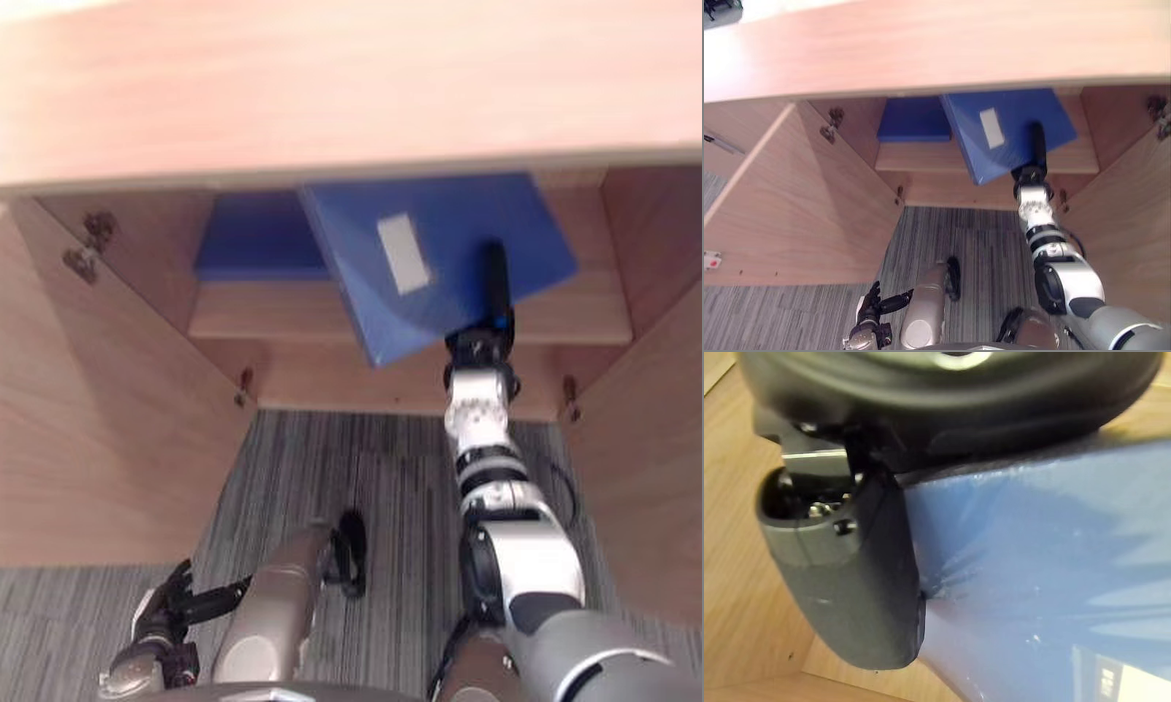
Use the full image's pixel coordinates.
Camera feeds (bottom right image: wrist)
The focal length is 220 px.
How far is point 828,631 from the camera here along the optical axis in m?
0.069

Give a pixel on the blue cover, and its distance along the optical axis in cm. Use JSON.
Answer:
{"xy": [1032, 572], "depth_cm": 7.0}

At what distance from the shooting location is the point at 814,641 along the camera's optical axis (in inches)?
13.89

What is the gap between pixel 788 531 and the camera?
48 millimetres

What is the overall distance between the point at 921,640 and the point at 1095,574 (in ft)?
0.218

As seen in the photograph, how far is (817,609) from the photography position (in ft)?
0.206

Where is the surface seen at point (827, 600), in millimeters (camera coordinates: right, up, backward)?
(-32, -19, -60)

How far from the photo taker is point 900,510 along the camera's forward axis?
0.068 m

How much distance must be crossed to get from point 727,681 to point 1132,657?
37.2 centimetres

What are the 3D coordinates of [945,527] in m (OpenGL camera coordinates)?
(0.001, 0.001, -0.075)

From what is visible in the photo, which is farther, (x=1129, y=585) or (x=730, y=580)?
(x=730, y=580)

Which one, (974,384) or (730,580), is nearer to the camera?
(974,384)

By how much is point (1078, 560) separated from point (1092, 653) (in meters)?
0.040

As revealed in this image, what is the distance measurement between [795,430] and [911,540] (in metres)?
0.043

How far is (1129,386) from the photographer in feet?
0.136

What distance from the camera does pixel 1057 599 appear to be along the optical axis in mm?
72

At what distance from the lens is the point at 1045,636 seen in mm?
82

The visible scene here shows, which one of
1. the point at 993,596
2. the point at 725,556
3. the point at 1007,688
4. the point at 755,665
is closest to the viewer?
the point at 993,596
